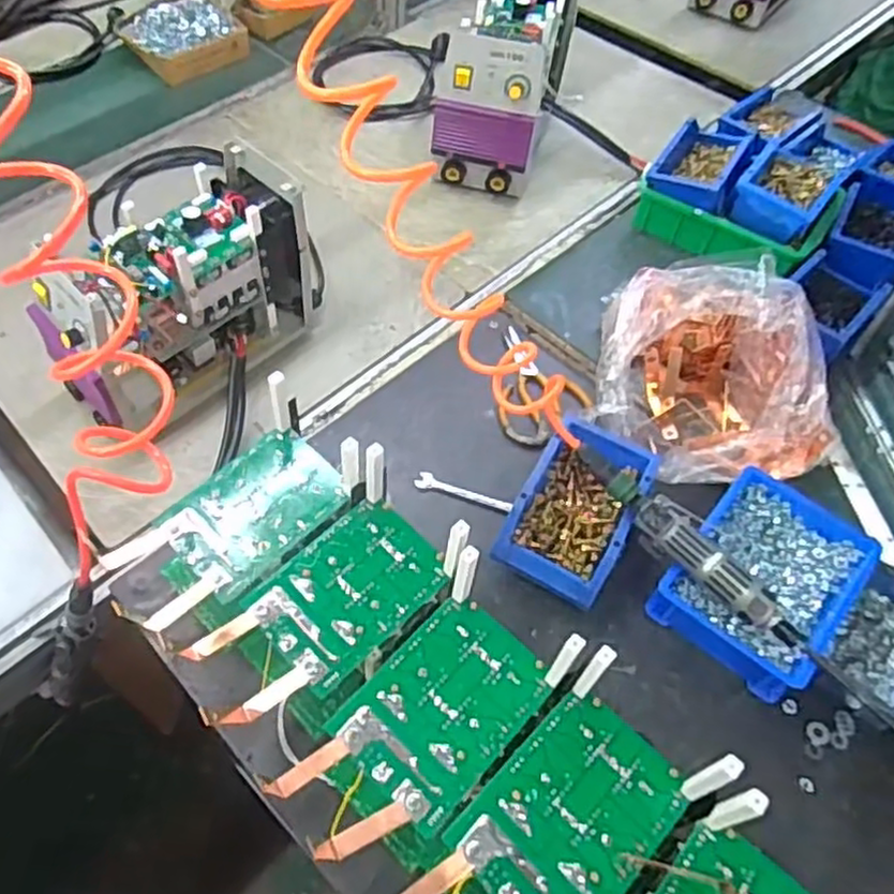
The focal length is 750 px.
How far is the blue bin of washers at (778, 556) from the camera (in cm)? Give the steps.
Endpoints: (825, 509), (713, 657)
True span ≈ 18.9 cm
Apparent span = √((825 − 713)² + (657 − 509)²) = 186 px
Distance from the camera = focal length × true span / apparent span = 750 × 18.9 / 186 = 76.2 cm
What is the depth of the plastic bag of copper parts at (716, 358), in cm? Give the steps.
Endpoints: (596, 371), (827, 371)
True span ≈ 26.5 cm
Apparent span = 827 − 596 = 231 px
Distance from the camera = focal length × true span / apparent span = 750 × 26.5 / 231 = 86.0 cm
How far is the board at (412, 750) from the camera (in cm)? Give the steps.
Endpoints: (519, 641), (317, 859)
True span ≈ 23.8 cm
Apparent span = √((519 − 317)² + (859 − 641)²) = 297 px
Distance from the camera = focal length × true span / apparent span = 750 × 23.8 / 297 = 60.1 cm
